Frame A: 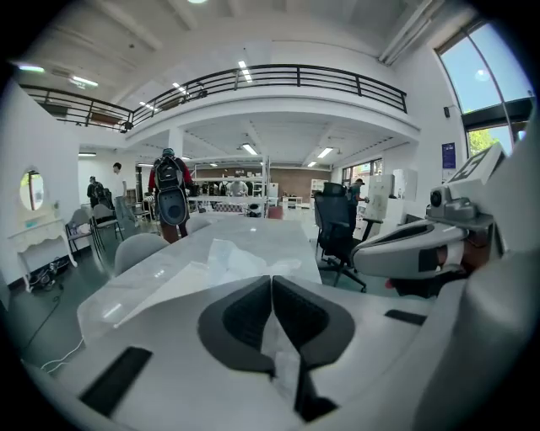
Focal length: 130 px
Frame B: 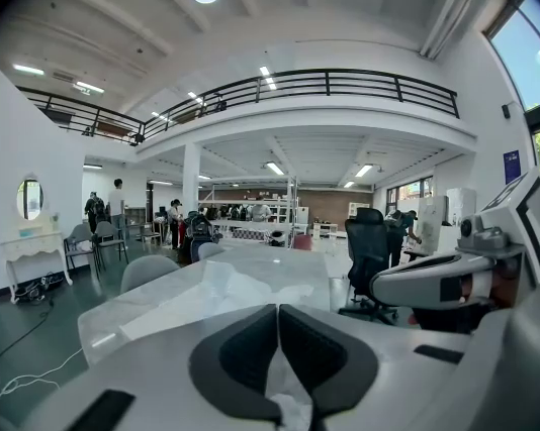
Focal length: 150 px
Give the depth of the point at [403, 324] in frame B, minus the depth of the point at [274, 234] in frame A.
0.22 metres

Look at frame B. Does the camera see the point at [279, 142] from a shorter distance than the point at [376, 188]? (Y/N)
Y

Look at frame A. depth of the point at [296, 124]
2.87 metres

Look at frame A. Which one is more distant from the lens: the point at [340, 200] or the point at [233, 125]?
the point at [233, 125]

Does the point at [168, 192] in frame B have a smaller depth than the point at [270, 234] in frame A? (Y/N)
N

